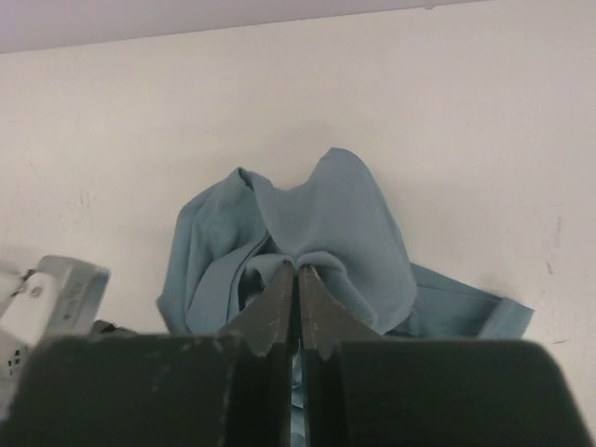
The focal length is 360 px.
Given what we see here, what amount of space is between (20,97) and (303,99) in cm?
42.4

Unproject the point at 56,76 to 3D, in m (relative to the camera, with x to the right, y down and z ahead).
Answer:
(-0.345, -0.216, 0.511)

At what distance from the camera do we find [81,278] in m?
0.194

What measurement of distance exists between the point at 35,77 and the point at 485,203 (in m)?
0.619

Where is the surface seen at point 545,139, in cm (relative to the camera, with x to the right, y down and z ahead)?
(24.4, -8.9, 35.7)

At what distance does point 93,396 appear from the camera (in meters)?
0.031

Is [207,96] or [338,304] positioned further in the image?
[207,96]

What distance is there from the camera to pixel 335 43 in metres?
0.420

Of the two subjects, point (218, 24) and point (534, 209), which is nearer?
point (534, 209)

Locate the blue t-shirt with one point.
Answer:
[335,234]

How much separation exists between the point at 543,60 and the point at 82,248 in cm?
57.0

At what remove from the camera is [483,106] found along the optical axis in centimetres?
37.4

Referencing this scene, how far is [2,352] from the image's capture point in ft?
1.332

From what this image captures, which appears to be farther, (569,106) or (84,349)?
(569,106)

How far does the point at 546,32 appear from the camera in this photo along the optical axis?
1.214ft

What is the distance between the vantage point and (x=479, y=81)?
0.378 meters

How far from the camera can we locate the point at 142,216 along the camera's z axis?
448 millimetres

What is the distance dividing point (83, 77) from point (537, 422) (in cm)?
61.2
